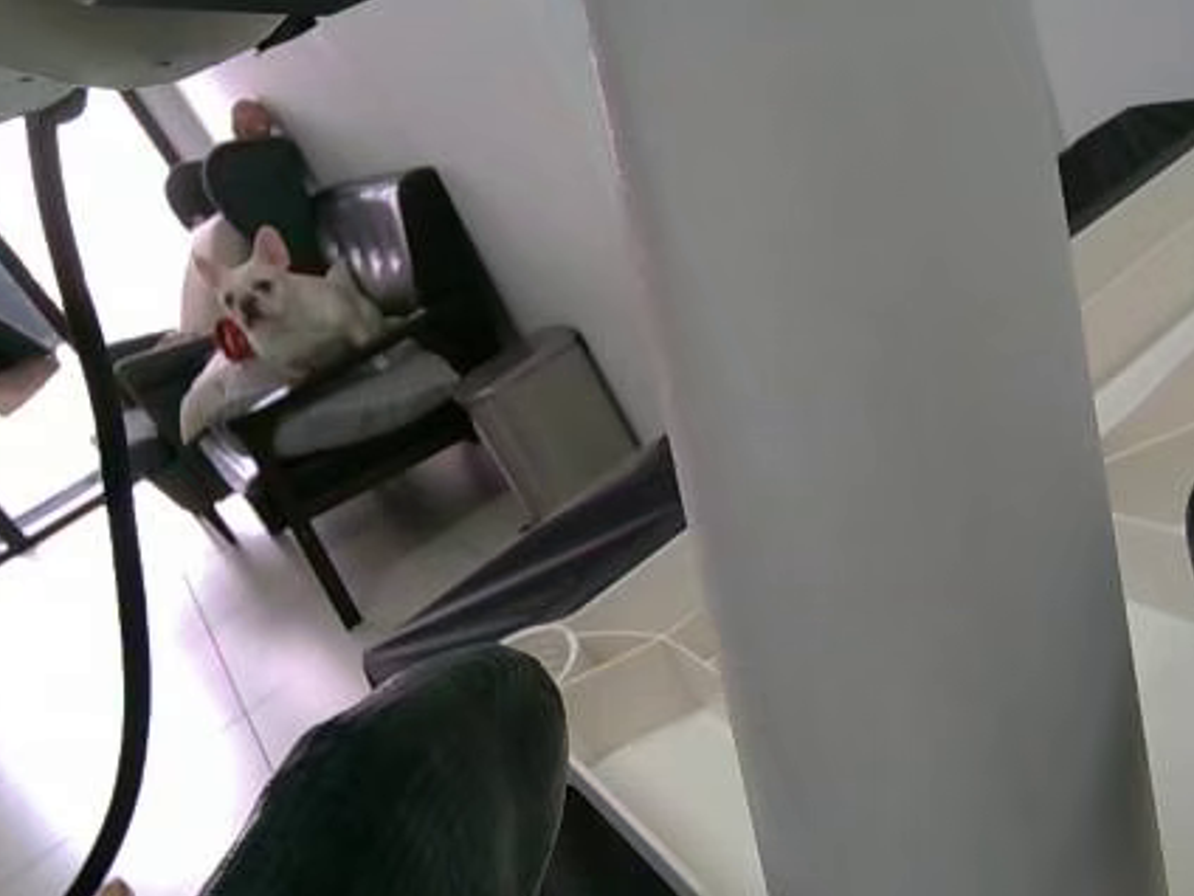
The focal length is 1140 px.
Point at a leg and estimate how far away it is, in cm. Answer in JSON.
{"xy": [908, 542], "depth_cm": 8.5}
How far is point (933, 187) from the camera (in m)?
0.084
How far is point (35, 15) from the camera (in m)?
0.129
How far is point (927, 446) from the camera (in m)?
0.085
